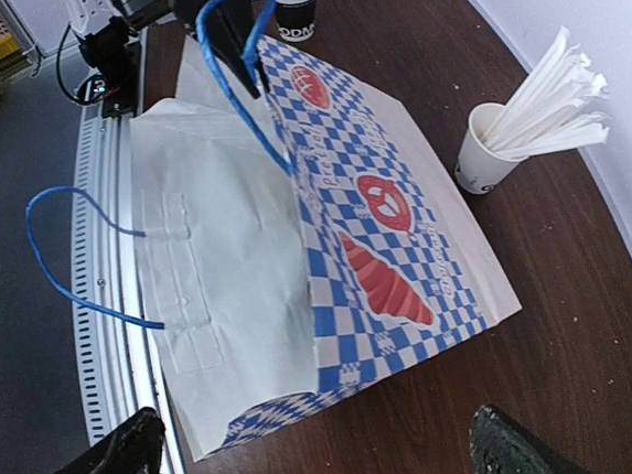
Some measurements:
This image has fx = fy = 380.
Operator: Depth estimate for the spot at 490,195, please. I need it in inches.
Robot: 19.4in.
Operator: Where along the depth axis is the spot at 569,221, counting from the camera? I need it in inches.
Robot: 18.7in.
Operator: How far are the spot at 532,141 and the spot at 569,221 from each other? I need it in inches.
Robot: 8.3in.
Operator: Figure out the depth difference between the spot at 570,234 and the closer spot at 451,324
I need it in inches.
Robot: 9.7in.
Operator: Find the real distance, not the image one, between the spot at 490,195 and the spot at 570,234. I need it in inches.
Robot: 5.6in.
Operator: the depth at the spot at 32,448? I need it in inches.
Robot: 14.3in.
Operator: Distance, the spot at 451,324 to the spot at 32,448? I need it in inches.
Robot: 22.1in.
